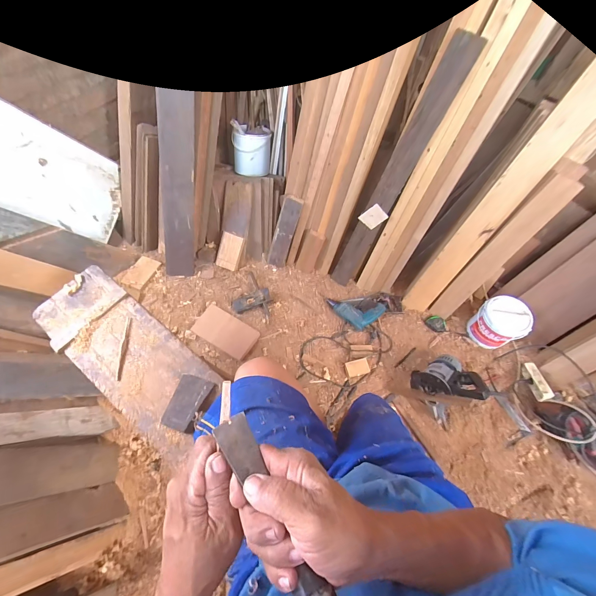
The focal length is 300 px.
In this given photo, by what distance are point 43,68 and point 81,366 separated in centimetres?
113.7

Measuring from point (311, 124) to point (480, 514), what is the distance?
112.5 centimetres

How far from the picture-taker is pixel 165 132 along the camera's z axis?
1.037 m

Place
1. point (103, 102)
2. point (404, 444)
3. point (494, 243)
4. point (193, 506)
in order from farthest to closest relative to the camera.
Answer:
1. point (103, 102)
2. point (494, 243)
3. point (404, 444)
4. point (193, 506)

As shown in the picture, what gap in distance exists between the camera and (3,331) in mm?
898

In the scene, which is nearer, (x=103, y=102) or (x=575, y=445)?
(x=575, y=445)

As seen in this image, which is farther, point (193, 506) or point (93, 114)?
point (93, 114)

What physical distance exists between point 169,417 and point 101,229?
3.892 ft

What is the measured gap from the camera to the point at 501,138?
1.165m

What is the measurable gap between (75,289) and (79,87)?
96.5 centimetres

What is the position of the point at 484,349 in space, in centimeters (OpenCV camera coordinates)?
(83.7, 23.2, 132.9)

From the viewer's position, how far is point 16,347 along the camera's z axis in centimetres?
90.1

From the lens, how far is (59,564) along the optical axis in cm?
72.5

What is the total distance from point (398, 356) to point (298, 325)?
0.465 meters

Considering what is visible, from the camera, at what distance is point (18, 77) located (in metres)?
1.029

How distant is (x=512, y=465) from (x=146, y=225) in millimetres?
1851

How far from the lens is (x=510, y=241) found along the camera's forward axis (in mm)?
1049

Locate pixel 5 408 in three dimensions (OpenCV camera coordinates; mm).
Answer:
(-824, 311, 832)

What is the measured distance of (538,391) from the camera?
1.222 metres

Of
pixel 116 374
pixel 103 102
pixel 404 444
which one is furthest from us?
pixel 103 102

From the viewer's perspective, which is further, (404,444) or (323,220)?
(323,220)

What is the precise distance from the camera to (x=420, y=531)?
0.266 meters

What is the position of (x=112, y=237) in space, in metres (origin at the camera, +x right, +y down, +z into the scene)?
(-0.918, -0.299, 1.464)
